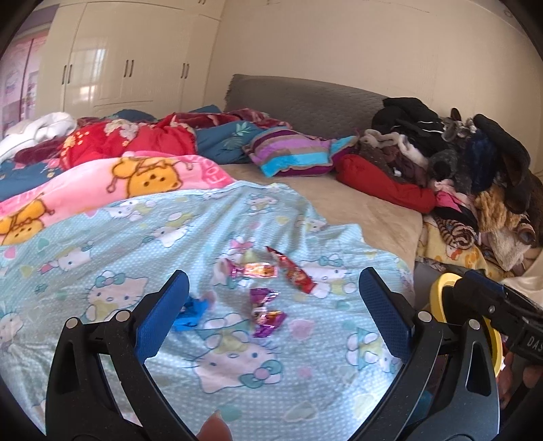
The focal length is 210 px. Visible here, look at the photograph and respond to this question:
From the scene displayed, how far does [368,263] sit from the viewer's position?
1.258ft

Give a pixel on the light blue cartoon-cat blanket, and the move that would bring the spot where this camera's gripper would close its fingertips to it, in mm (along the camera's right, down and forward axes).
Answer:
(135,237), offset (-251, 4, 198)

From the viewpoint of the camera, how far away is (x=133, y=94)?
5.819 ft

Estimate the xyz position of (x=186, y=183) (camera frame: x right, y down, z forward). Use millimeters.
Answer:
(-232, -89, 533)

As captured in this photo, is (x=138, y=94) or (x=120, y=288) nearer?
(x=120, y=288)

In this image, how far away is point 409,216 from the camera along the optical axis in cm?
72.5

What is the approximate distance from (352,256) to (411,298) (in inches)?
6.39

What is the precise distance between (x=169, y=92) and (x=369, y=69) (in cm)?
234.2

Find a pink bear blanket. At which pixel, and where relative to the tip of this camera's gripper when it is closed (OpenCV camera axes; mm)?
[119,183], offset (-365, -113, 272)

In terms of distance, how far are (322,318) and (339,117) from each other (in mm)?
1563

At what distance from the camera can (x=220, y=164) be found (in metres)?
0.851

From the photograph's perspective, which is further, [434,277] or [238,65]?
[238,65]

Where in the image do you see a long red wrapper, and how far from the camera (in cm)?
(293, 271), 31.7 cm

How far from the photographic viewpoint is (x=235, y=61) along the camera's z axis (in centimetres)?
208.4

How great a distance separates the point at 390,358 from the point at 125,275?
0.412 metres

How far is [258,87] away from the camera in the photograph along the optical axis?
1815mm

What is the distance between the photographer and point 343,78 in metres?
1.488

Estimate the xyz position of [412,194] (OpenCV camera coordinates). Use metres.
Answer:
(0.640, -0.100, 0.787)

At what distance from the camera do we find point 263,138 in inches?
32.43

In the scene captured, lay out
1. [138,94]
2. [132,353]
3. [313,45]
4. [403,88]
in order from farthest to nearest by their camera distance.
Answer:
[138,94] > [313,45] > [403,88] > [132,353]
